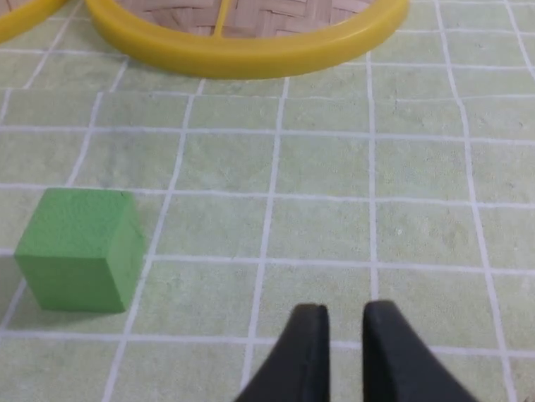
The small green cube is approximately 2 inches in width.
